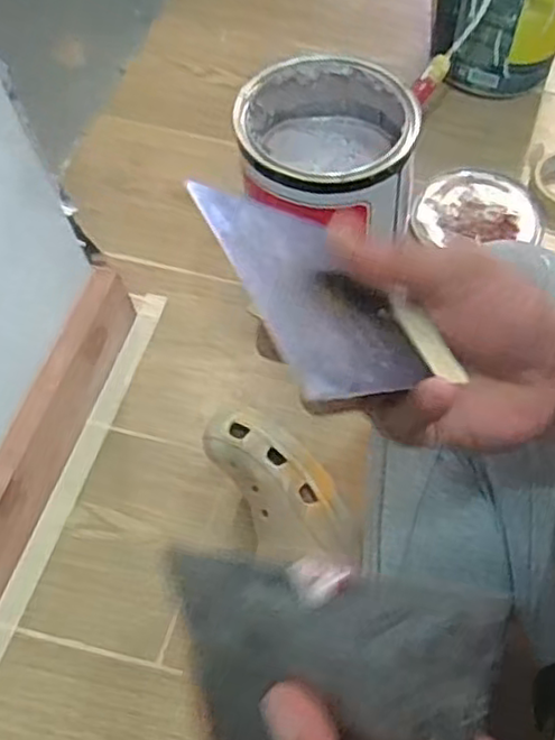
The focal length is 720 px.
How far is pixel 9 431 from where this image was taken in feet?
2.12

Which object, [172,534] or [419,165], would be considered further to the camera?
[419,165]

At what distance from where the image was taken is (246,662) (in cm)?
23.1

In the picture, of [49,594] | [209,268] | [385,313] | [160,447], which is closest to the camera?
[385,313]

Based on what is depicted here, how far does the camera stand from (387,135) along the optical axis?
744 mm

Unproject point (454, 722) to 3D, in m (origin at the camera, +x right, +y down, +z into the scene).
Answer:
(0.053, 0.106, 0.203)

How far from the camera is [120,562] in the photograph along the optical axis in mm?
665

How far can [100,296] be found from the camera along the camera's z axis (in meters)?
0.73

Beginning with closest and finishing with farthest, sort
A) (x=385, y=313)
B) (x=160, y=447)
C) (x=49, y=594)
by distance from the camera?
(x=385, y=313) → (x=49, y=594) → (x=160, y=447)

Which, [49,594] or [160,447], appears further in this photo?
[160,447]

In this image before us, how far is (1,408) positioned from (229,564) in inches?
18.04

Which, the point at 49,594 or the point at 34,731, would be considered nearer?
the point at 34,731

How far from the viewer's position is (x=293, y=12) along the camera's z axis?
3.535 feet

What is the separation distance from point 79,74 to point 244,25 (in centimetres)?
23.6

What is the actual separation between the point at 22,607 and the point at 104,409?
20.1cm

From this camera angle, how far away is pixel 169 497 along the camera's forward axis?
0.69 meters

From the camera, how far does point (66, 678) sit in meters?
0.61

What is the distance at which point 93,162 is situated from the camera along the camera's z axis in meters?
0.93

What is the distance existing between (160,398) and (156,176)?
0.31 meters

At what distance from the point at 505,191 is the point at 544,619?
22.40 inches

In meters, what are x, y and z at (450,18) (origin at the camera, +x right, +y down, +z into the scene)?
(0.213, -0.421, 0.900)

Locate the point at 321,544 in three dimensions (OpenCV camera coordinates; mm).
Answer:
(36, 139, 559)

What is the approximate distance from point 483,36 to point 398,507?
67.4 cm
